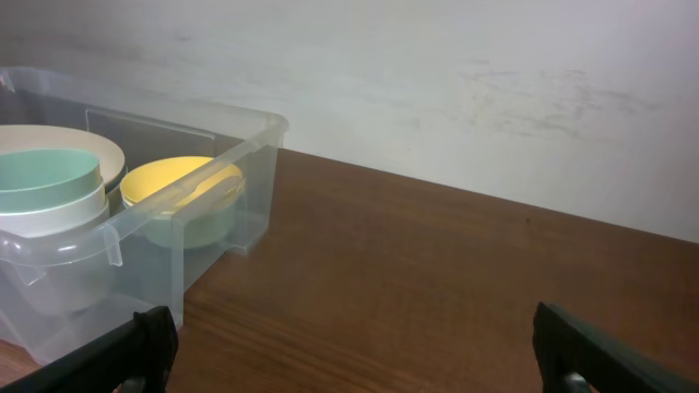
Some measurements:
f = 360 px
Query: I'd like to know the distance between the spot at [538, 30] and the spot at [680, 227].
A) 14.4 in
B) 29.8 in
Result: A
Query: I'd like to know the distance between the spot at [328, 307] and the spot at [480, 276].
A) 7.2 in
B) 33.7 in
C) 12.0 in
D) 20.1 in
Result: A
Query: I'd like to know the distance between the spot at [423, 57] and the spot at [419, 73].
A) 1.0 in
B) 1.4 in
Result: A
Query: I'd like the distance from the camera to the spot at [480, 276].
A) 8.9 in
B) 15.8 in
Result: B
